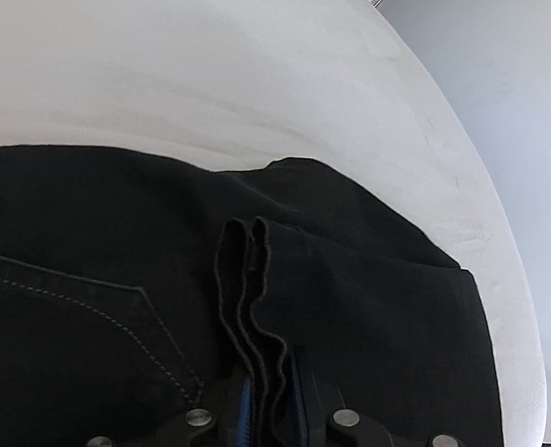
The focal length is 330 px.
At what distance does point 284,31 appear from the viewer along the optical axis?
0.36m

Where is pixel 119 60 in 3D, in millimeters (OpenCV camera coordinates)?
(-106, -118, 192)

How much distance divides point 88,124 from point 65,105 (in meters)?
0.02

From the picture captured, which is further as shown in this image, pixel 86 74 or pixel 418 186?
pixel 418 186

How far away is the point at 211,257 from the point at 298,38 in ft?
1.14

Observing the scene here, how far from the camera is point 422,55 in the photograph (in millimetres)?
1815

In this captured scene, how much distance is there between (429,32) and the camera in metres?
1.80

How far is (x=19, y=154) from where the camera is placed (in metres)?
0.13

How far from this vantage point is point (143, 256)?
0.13m

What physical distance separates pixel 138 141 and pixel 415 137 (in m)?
0.36

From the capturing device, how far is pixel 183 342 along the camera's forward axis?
0.12 meters

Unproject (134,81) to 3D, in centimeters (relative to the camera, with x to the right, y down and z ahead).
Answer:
(-9.1, -9.7, 19.0)

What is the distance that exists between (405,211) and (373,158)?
2.33 inches

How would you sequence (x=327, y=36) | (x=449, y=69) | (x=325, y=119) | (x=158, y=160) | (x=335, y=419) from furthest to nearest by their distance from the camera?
(x=449, y=69) → (x=327, y=36) → (x=325, y=119) → (x=158, y=160) → (x=335, y=419)

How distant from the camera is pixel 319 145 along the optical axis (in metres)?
0.26

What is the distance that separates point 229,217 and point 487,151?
1.62 m

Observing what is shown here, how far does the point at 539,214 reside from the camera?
1069 mm

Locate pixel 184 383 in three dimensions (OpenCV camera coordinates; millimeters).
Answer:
(-34, 58, 107)

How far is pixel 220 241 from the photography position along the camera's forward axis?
0.14 m

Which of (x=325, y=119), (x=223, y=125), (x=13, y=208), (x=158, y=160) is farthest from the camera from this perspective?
(x=325, y=119)

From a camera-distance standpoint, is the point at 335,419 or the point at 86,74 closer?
the point at 335,419

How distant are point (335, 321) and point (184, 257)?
0.256ft
